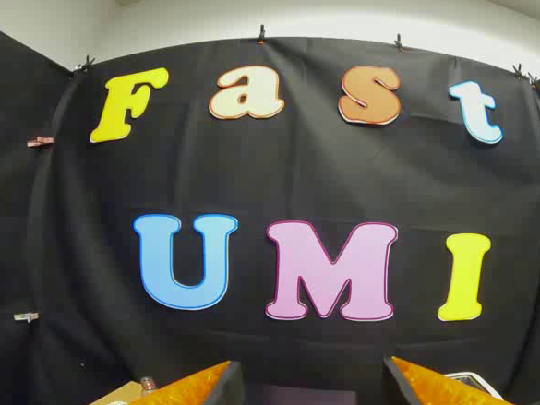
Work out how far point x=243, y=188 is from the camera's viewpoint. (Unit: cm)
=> 82.9
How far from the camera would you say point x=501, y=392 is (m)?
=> 0.569
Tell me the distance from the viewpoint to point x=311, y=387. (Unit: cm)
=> 70.3
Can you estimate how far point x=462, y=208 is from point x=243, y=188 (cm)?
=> 62.6
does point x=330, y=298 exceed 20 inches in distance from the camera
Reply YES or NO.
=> YES
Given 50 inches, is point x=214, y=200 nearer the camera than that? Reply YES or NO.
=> YES
